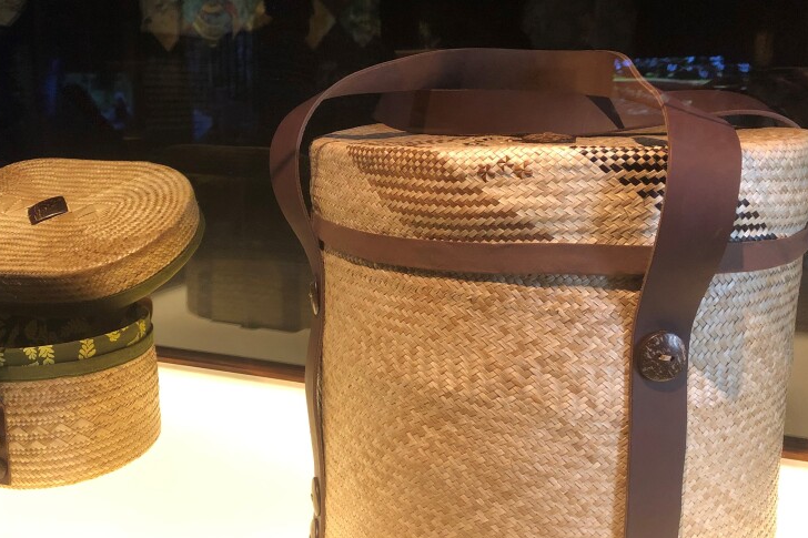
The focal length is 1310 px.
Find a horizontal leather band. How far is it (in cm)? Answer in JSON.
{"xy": [539, 254], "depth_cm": 79.7}
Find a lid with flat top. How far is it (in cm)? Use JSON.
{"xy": [59, 234], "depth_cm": 112.8}
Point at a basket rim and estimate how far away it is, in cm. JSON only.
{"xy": [7, 371], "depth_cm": 107.6}
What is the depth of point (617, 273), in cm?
78.8
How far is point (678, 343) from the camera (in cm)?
78.6
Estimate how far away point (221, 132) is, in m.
1.352
